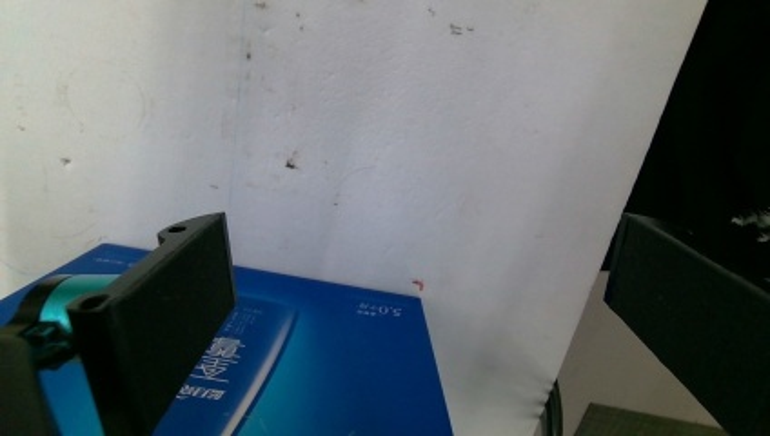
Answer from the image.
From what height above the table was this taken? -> It's 28.4 cm up.
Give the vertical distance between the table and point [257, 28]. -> Its height is 0.0 cm.
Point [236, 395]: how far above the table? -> Its height is 12.9 cm.
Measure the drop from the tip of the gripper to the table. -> I'd estimate 17.9 cm.
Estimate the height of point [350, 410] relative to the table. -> It's 12.9 cm up.
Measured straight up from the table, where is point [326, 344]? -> It's 8.0 cm up.
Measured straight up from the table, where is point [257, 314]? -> Its height is 6.0 cm.
